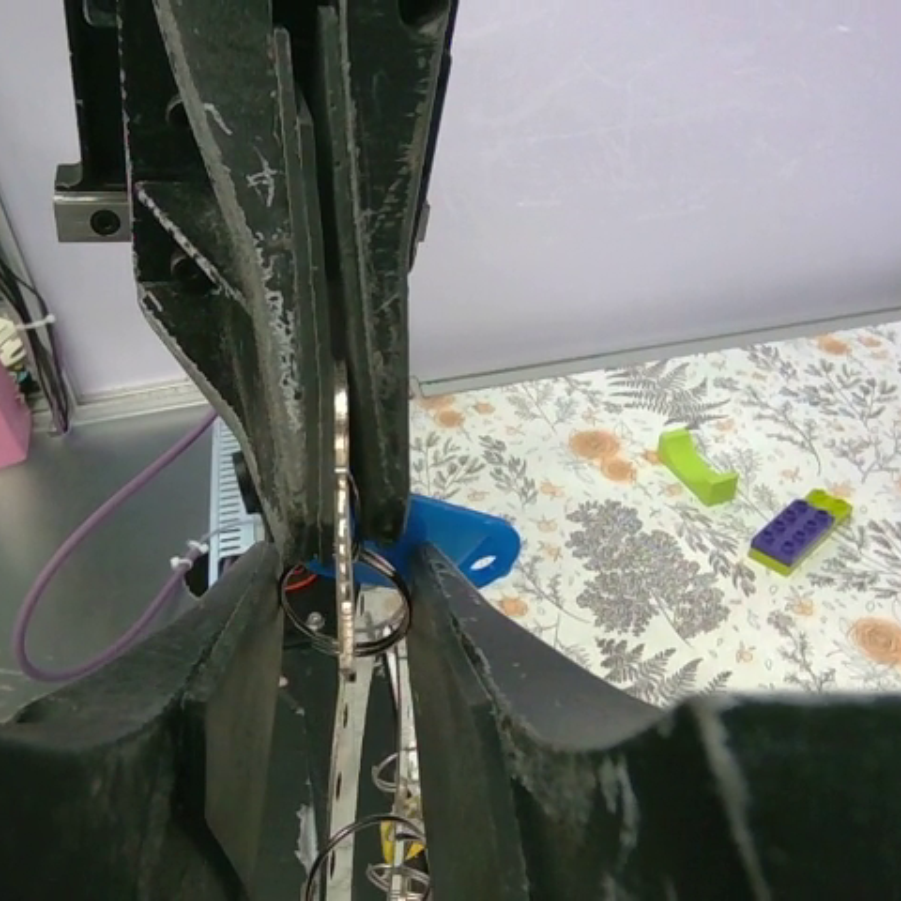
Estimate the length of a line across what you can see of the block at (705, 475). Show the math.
Actual span ≈ 8.0 cm
Endpoints: (661, 436), (731, 498)
Apparent span = √((731 − 661)² + (498 − 436)²) = 94 px
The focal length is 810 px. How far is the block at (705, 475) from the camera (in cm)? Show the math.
Distance from the camera = focal length × actual span / apparent span = 810 × 8.0 / 94 = 68.9 cm
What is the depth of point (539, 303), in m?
0.909
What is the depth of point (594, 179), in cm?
82.9
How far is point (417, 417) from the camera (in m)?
0.815
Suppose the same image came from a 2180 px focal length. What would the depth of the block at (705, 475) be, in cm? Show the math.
Distance from the camera = focal length × actual span / apparent span = 2180 × 8.0 / 94 = 185.5 cm
